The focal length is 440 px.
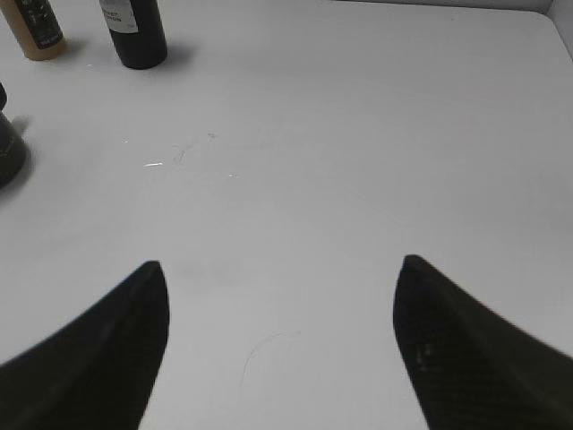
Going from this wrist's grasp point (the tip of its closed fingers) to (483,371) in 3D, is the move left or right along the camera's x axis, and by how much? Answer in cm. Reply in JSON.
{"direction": "right", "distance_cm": 3.5}

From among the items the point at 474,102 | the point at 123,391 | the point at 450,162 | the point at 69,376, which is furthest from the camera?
the point at 474,102

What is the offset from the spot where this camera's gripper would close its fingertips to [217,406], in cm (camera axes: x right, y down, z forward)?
(-4.6, 11.2, 17.2)

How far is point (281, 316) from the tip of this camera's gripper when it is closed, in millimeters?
219

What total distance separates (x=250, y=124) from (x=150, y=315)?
37.8cm

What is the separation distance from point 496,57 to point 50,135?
514mm

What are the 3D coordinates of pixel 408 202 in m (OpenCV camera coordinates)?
(0.109, 0.004, 0.398)

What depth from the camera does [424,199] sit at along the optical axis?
401 mm

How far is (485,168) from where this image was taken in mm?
424

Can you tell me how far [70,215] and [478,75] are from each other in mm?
460

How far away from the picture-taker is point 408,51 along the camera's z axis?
1.795 feet

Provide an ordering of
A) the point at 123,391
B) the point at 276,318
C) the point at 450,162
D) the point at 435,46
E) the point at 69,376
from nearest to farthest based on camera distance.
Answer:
the point at 69,376, the point at 123,391, the point at 276,318, the point at 450,162, the point at 435,46

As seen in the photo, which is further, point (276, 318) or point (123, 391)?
point (276, 318)

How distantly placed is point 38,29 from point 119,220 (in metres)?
0.285

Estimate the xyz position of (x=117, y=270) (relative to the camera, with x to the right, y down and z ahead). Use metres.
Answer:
(-0.138, 0.058, 0.356)

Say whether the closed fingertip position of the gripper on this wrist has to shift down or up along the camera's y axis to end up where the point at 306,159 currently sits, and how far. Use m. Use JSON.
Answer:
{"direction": "up", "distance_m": 0.065}

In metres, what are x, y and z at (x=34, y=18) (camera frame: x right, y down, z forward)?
(-0.288, -0.204, 0.501)

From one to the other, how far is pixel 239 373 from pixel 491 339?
25.5cm

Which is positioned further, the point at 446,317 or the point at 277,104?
the point at 277,104

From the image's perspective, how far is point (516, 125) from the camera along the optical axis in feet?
1.510

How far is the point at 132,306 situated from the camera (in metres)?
0.094

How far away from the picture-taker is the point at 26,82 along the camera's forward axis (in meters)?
0.513

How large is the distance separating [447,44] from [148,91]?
370 millimetres

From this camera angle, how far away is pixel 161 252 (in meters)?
0.367

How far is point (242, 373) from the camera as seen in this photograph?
30.6 centimetres

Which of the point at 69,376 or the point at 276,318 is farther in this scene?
the point at 276,318

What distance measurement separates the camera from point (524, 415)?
0.064m
